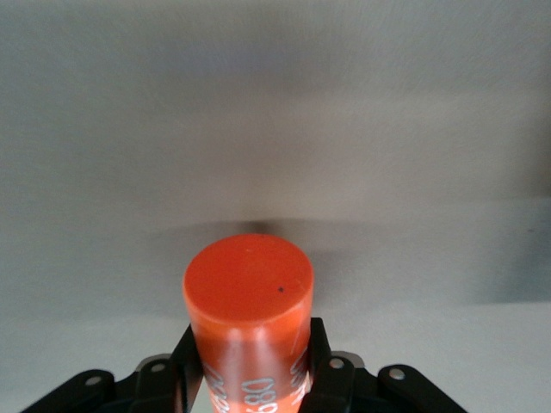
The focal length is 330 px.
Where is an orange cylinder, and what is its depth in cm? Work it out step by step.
Pixel: (250, 283)
Endpoints: (191, 323), (309, 323)
Size in pixels = 309 − 191 = 118 px
Physical size ≈ 4.1 cm
Distance from the camera = focal length × physical size ÷ size in pixels = 330 × 4.1 ÷ 118 = 11.5 cm
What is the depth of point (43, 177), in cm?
13.5
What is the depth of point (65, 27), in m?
0.106
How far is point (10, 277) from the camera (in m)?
0.165
